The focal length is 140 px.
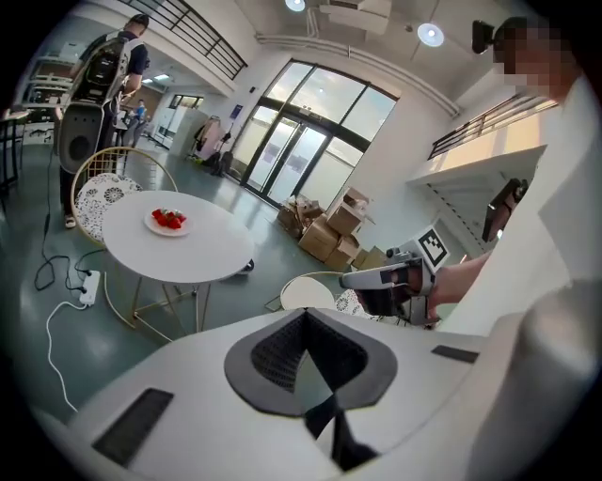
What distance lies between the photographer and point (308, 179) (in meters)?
3.602

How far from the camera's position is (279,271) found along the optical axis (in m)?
1.675

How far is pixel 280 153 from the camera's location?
3.566 m

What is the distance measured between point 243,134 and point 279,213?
9.865 feet

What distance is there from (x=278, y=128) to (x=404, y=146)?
3.345 m

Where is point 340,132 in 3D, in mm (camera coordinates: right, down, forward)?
(979, -2798, 3113)

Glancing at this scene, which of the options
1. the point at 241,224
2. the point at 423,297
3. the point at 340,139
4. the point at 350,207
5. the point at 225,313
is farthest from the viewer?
the point at 340,139

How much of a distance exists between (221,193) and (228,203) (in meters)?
0.453

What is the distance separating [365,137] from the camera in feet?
9.821

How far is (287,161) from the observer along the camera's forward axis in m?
3.600

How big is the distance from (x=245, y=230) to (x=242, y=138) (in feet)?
15.448

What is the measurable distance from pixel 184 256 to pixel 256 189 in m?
4.087

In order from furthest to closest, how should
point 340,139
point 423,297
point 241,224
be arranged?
point 340,139 → point 241,224 → point 423,297

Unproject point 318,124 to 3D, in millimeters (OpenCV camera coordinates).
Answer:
(431, -3106, 3169)

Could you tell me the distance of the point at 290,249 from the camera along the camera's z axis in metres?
2.364

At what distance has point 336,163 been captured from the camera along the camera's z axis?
11.006ft

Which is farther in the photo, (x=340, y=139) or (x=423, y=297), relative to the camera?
(x=340, y=139)

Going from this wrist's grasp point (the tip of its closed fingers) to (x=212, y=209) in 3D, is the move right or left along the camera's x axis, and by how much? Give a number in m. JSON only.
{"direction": "left", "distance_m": 0.403}

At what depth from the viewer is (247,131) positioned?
3594mm

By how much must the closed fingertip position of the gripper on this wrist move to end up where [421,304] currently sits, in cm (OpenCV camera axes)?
(18.6, 5.2, 6.9)

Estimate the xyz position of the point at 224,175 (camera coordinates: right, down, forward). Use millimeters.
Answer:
(-2340, -1969, 3753)

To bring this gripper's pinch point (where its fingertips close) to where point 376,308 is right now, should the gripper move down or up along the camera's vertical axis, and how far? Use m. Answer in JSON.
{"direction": "down", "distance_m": 0.069}

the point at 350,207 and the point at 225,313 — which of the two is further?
the point at 350,207

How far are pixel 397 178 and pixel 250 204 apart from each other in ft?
11.443

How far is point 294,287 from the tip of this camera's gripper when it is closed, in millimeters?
694

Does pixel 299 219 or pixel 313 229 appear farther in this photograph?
pixel 299 219

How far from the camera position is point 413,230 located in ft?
9.685
